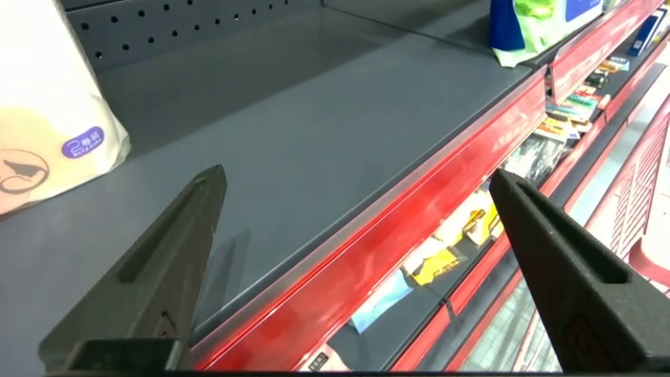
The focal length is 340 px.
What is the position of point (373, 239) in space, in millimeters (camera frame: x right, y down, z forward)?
(23, 27, 198)

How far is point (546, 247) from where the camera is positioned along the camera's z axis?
90 mm

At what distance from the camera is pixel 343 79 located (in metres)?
0.315

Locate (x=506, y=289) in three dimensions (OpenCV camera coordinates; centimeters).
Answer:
(52.1, 29.4, 101.1)

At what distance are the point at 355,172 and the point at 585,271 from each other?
0.523ft

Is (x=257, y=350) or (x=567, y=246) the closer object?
(x=567, y=246)

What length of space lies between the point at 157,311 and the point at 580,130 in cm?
114.0

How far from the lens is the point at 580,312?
0.254ft

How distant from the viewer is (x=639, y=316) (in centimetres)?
6.7

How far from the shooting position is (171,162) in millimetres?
229

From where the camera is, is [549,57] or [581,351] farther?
[549,57]

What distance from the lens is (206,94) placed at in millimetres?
296

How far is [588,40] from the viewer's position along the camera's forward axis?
0.355 metres

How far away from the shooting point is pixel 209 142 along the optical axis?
24.6cm

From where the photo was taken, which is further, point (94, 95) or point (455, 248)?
point (455, 248)

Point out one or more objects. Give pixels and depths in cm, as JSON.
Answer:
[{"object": "grey shelf", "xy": [313, 115], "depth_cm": 27.4}, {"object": "white wrapped pack", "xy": [43, 115], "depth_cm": 18.1}]

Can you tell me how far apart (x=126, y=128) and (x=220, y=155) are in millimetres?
85

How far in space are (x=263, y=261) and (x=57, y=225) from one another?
12.3cm
